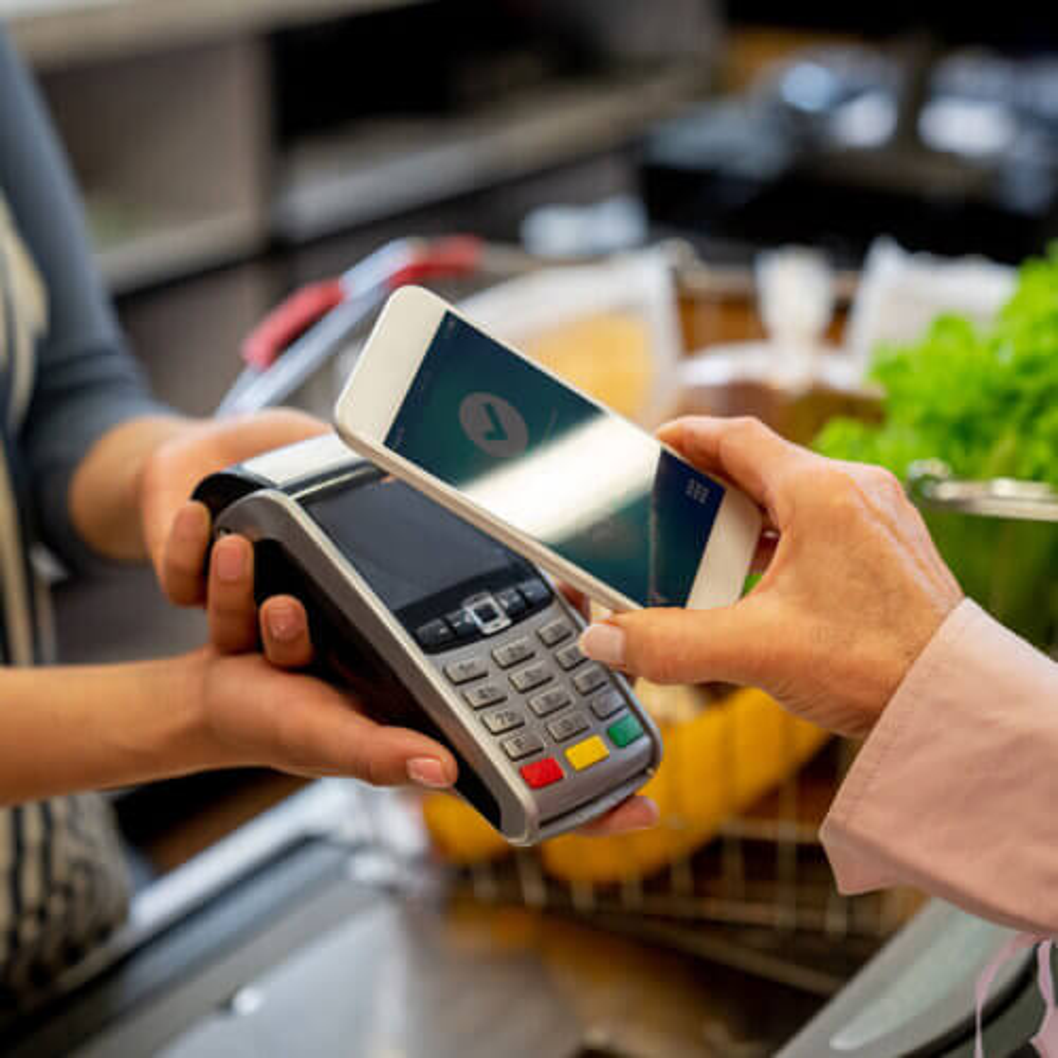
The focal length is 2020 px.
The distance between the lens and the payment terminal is 0.64 meters.
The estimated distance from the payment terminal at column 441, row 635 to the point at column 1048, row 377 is 0.28 meters.
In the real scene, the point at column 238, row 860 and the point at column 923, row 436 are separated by 0.33 meters, point to point.
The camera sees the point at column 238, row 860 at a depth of 0.84 meters.
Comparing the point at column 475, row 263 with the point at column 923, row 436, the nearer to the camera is the point at column 923, row 436.
